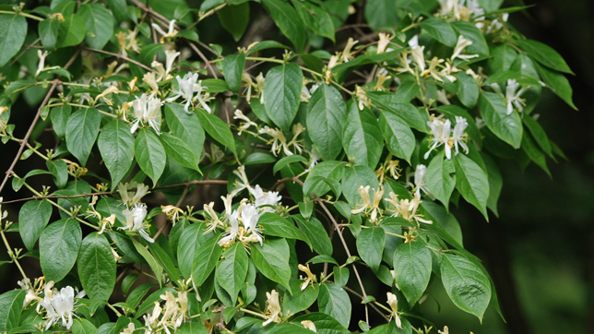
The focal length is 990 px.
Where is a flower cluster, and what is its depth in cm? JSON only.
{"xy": [58, 304], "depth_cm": 68.7}
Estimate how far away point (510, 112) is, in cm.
83.3
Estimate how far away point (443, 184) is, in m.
0.764
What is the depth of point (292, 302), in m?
0.694
